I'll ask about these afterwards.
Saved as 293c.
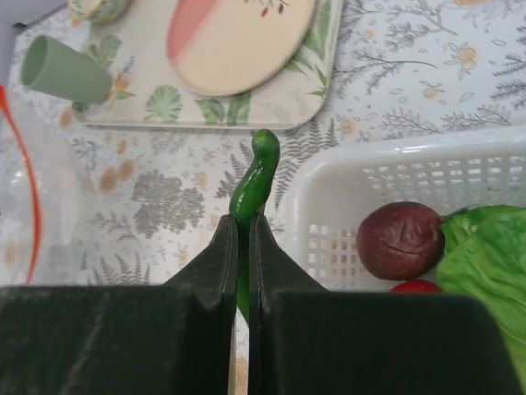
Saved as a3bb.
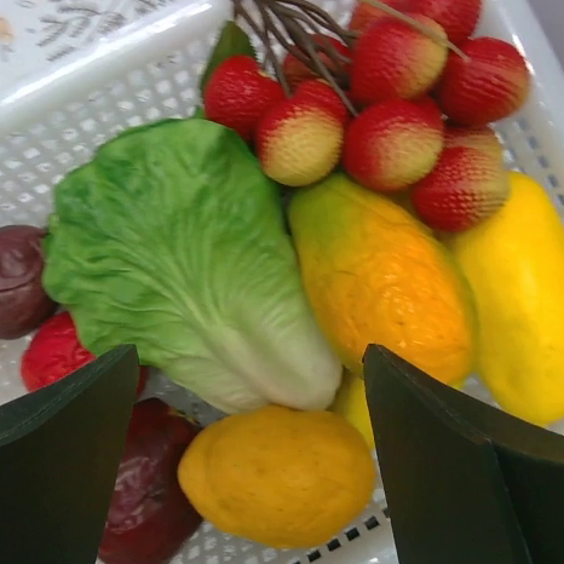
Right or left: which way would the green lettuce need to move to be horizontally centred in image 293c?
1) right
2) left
2

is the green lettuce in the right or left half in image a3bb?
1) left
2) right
1

